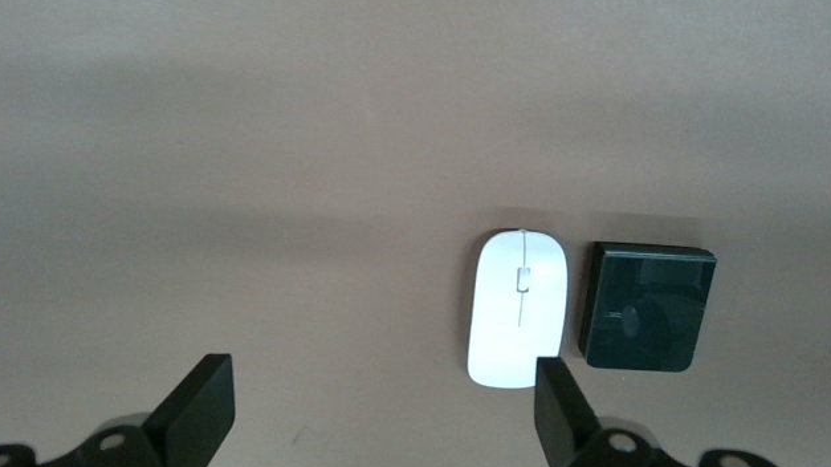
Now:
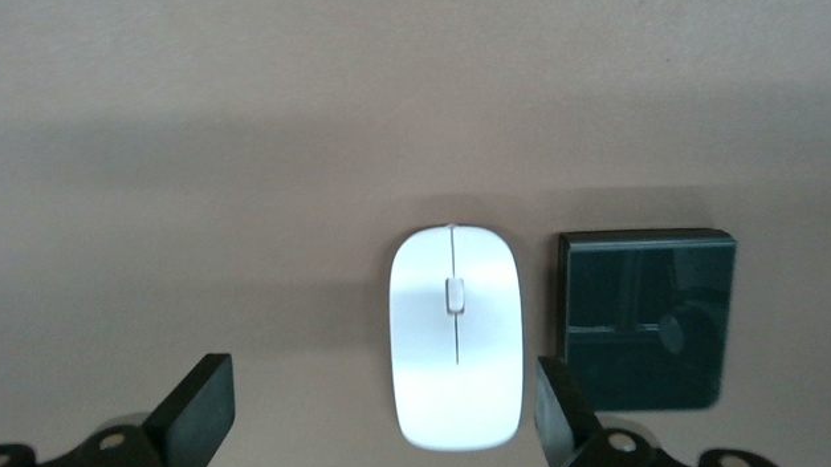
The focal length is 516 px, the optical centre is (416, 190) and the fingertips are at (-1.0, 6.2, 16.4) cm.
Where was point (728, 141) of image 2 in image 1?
[720, 188]
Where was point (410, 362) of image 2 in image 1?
[485, 326]
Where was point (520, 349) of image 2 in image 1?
[563, 321]
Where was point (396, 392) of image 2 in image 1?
[470, 347]
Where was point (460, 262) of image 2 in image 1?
[529, 257]
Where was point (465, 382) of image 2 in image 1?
[522, 340]
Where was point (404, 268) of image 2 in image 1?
[489, 260]
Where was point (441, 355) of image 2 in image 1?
[508, 321]
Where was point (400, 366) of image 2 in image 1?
[476, 330]
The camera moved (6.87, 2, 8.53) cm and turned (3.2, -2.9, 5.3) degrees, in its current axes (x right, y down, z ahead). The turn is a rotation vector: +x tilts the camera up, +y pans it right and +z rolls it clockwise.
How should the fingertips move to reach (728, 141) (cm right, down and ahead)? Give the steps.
In image 1: (720, 188)
Lens distortion: small
Corrected for the turn = (720, 188) rotated by (-3.2, 2.9, -5.3) degrees = (756, 187)
Disparity in y = 187 - 141 = 46 px
Pixels from centre = 187 - 190 = -3 px
Depth = (focal length · move down - pixels from centre · move ahead) / disparity = (516 · 2 - (-3) · 8.53) / 46 = (1032 - (-25.59)) / 46 = 1057.59 / 46 = 23.0 cm
Right of the camera ≈ 14.1 cm
Down from the camera ≈ -2.2 cm
Offset = (right, down, depth) - fingertips = (14.1, -2.2, 23.0) - (-1.0, 6.2, 16.4) = (15.1, -8.4, 6.6) cm
Would the fingertips close on that exact spot? no
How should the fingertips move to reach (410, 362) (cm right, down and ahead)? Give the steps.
In image 1: (485, 326)
Lens distortion: small
Corrected for the turn = (485, 326) rotated by (-3.2, 2.9, -5.3) degrees = (527, 350)
Disparity in x = 527 - 410 = 117 px
Pixels from centre = 527 - 416 = 111 px
Depth = (focal length · move right - pixels from centre · move ahead) / disparity = (516 · 6.87 - 111 · 8.53) / 117 = (3544.92 - 946.83) / 117 = 2598.09 / 117 = 22.2 cm
Right of the camera = (x - centre x) · depth / focal length = (410 - 416) · 22.2 / 516 = -0.3 cm
Down from the camera = (y - centre y) · depth / focal length = (362 - 190) · 22.2 / 516 = 7.4 cm
Offset = (right, down, depth) - fingertips = (-0.3, 7.4, 22.2) - (-1.0, 6.2, 16.4) = (0.7, 1.2, 5.8) cm
Would the fingertips close on that exact spot? no
